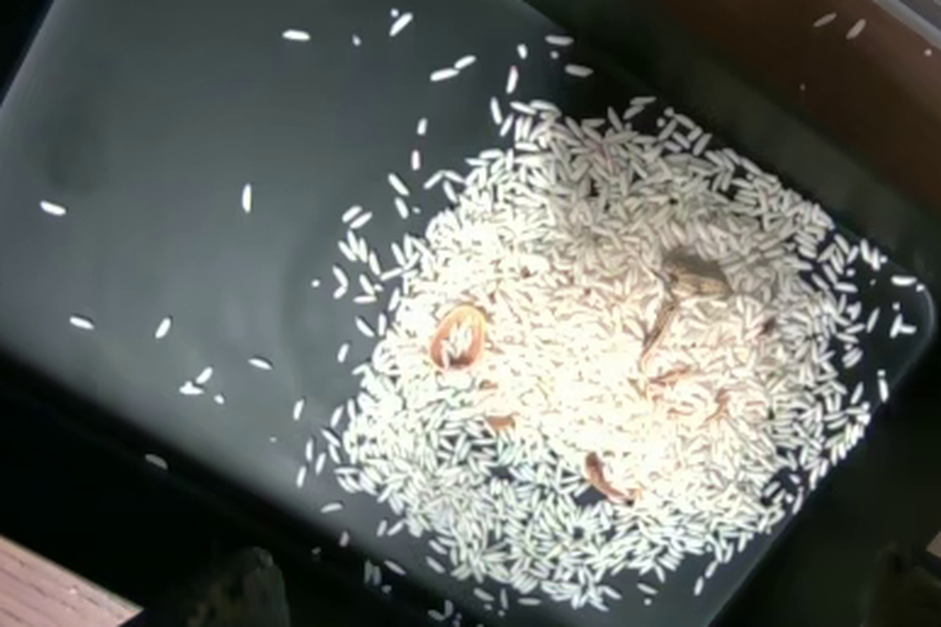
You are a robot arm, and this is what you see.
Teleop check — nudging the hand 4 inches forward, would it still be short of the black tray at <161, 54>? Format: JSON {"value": true}
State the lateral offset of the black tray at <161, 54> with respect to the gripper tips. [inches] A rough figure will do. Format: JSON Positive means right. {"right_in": -4}
